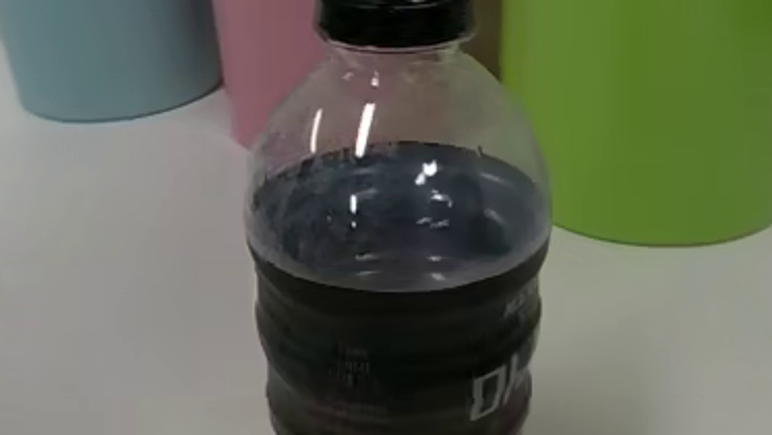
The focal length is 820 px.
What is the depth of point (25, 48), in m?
0.52
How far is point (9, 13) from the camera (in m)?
0.52
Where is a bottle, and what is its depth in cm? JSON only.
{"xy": [400, 286], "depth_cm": 16.0}
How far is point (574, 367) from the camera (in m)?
0.32
